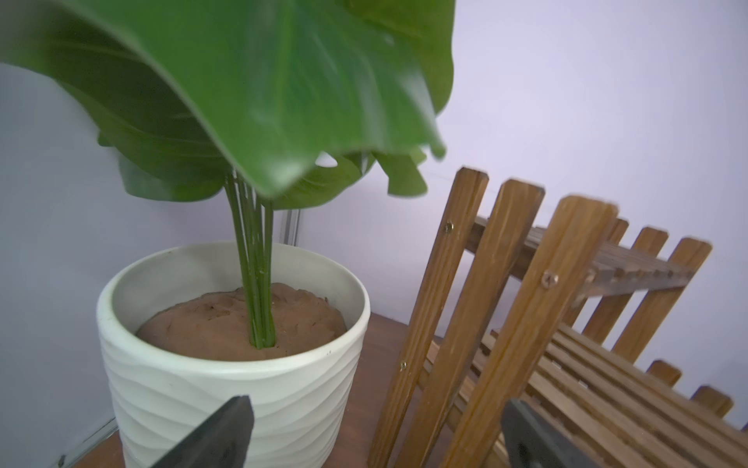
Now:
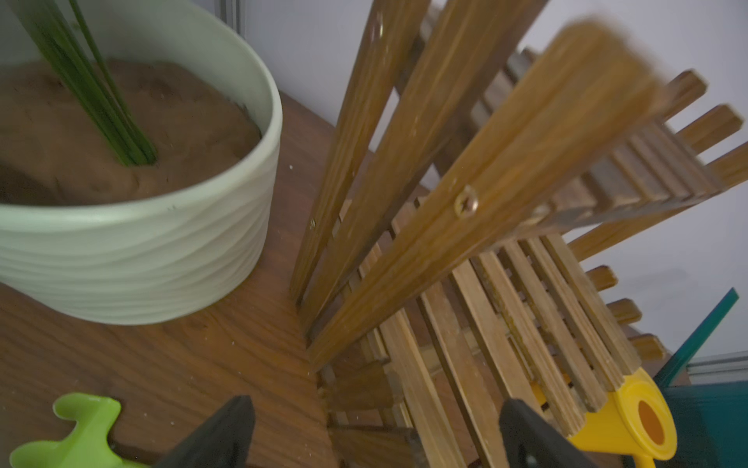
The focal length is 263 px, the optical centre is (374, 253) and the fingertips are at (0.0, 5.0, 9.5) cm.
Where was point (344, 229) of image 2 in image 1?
[446, 348]
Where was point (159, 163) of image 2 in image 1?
[278, 344]
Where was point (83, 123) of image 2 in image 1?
[235, 326]
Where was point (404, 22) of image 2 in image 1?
[467, 219]
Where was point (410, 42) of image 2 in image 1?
[470, 227]
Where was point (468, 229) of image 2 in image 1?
[557, 292]
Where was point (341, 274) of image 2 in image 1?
[449, 393]
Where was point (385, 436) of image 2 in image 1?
out of view
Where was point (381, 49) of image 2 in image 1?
[454, 233]
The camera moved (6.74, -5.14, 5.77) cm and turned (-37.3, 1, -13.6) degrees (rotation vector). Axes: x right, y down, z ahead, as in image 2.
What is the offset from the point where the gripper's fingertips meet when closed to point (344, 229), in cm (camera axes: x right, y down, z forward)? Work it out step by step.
Same point in image 1: (446, 348)
Lens distortion: small
With the camera's turn undone = (446, 348) rotated by (37.3, -1, 13.6) degrees = (436, 186)
Disparity in x = 436 - 344 = 92 px
Pixels from centre = 436 - 374 = 62 px
Depth = (focal length · move right - pixels from centre · move ahead) / disparity = (263 · 6.74 - 62 · 5.77) / 92 = (1772.62 - 357.74) / 92 = 1414.88 / 92 = 15.4 cm
Right of the camera = (x - centre x) · depth / focal length = (344 - 374) · 15.4 / 263 = -1.8 cm
Down from the camera = (y - centre y) · depth / focal length = (229 - 253) · 15.4 / 263 = -1.4 cm
From the fingertips = (right, down, depth) - fingertips = (-1.8, -1.4, 15.4) - (0.0, 5.0, 9.5) = (-1.8, -6.4, 5.9) cm
Between the fingers? no
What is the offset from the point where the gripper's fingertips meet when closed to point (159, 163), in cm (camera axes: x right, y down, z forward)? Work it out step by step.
Same point in image 1: (278, 344)
Lens distortion: small
With the camera's turn undone = (278, 344) rotated by (37.3, -1, 13.6) degrees = (272, 141)
Disparity in x = 272 - 159 = 113 px
Pixels from centre = 272 - 374 = -102 px
Depth = (focal length · move right - pixels from centre · move ahead) / disparity = (263 · 6.74 - (-102) · 5.77) / 113 = (1772.62 - (-588.54)) / 113 = 2361.16 / 113 = 20.9 cm
Right of the camera ≈ -17.1 cm
Down from the camera ≈ -6.7 cm
From the fingertips = (right, down, depth) - fingertips = (-17.1, -6.7, 20.9) - (0.0, 5.0, 9.5) = (-17.1, -11.7, 11.4) cm
Between the fingers? no
